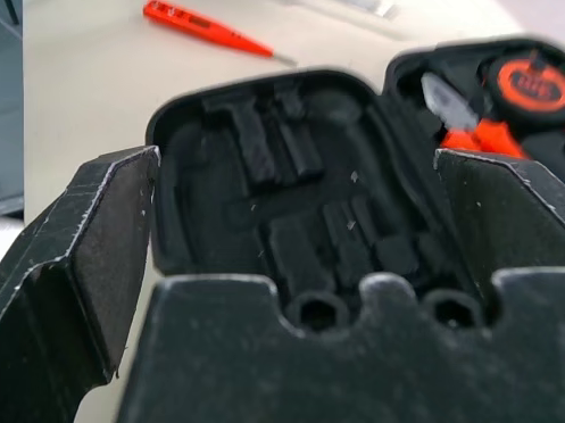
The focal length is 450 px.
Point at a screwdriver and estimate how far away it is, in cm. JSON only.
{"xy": [166, 14], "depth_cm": 34.0}
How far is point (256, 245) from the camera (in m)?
0.235
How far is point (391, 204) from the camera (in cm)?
23.6
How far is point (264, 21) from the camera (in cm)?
35.7
